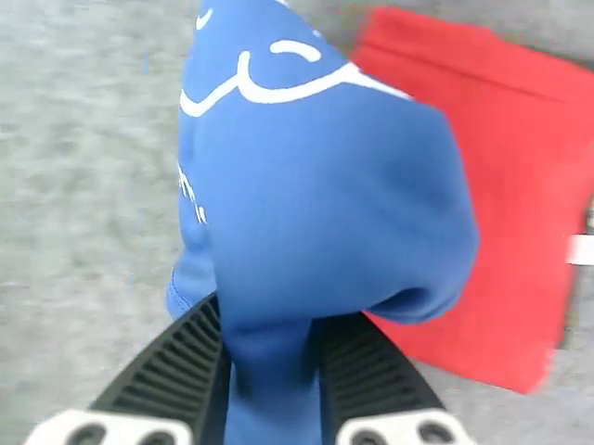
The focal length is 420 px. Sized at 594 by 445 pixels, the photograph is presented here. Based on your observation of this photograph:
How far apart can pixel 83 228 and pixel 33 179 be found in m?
0.040

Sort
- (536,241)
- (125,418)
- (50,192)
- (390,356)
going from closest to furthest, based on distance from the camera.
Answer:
(125,418) → (390,356) → (536,241) → (50,192)

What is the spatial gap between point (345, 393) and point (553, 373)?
240 millimetres

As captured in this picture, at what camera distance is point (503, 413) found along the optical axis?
26.6 cm

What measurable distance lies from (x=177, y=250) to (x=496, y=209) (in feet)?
0.588

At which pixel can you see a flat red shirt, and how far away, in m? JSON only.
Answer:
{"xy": [501, 213], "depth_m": 0.216}

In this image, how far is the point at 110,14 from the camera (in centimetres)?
23.7

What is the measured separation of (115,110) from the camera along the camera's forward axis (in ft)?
0.793

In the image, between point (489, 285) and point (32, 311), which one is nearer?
point (489, 285)

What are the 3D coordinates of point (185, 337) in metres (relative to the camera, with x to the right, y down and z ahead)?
(-0.029, 0.027, 0.100)

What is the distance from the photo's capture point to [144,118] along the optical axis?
242 mm

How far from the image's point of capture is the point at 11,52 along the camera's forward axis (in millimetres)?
237

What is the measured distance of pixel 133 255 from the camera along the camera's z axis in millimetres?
249

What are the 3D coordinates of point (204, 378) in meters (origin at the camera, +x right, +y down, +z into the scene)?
(-0.022, 0.033, 0.089)

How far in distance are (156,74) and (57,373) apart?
188mm

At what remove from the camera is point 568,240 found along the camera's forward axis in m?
0.218

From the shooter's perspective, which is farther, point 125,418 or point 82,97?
point 82,97

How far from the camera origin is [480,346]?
8.77 inches
